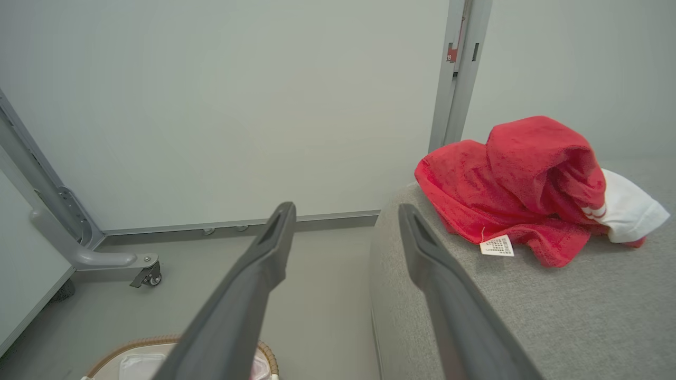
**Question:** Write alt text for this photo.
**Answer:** Two dark gripper fingers point toward a crumpled red and white garment on a grey upholstered surface, with white panels behind.

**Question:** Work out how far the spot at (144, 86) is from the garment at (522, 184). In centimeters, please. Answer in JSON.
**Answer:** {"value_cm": 68.8}

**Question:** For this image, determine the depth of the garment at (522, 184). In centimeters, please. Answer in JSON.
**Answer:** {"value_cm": 21.9}

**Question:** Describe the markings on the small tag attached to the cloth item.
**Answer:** Small lines of dark print

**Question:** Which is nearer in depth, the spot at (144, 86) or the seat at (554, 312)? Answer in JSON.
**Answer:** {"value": "seat at (554, 312)"}

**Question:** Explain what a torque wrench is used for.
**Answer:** A torque wrench is used to tighten bolts or nuts to a specific torque.

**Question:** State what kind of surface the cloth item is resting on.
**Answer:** It is resting on a grey, fabric-covered piece of furniture that looks like a seat.

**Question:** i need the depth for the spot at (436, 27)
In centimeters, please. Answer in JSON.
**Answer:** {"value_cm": 51.8}

